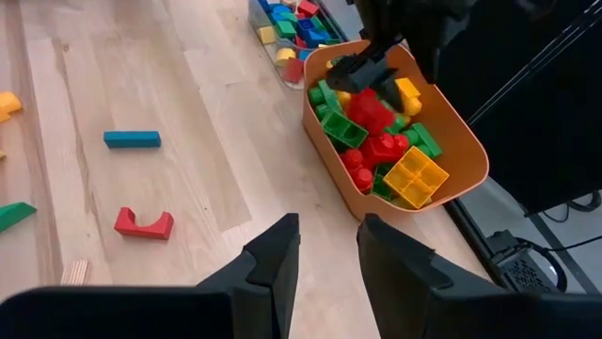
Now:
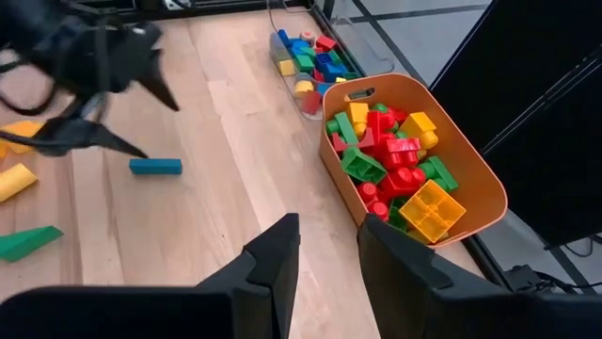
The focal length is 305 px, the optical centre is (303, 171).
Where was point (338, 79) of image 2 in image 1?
[320, 45]
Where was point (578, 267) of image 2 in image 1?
[555, 232]
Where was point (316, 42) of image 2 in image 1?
[298, 8]
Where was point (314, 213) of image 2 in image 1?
[298, 184]
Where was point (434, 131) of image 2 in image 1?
[418, 97]
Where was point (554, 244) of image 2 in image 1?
[533, 211]
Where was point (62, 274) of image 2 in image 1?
[39, 251]
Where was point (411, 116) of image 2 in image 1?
[395, 82]
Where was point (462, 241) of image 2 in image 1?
[444, 205]
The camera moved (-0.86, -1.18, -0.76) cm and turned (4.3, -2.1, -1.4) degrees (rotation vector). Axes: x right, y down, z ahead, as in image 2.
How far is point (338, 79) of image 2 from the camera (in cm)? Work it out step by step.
Same point in image 1: (320, 45)
Lens distortion: small
Without the rotation = (320, 45) rotated by (-4.3, 2.1, 1.4) degrees = (333, 71)
Disparity in y = 71 - 79 = -8 px, too small to triangulate
Depth by eye ≈ 59.7 cm
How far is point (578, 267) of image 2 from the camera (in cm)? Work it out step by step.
Same point in image 1: (555, 232)
Lens distortion: small
Without the rotation = (555, 232) rotated by (-4.3, 2.1, 1.4) degrees = (578, 265)
Disparity in y = 265 - 267 = -2 px, too small to triangulate
Depth by eye ≈ 146.7 cm
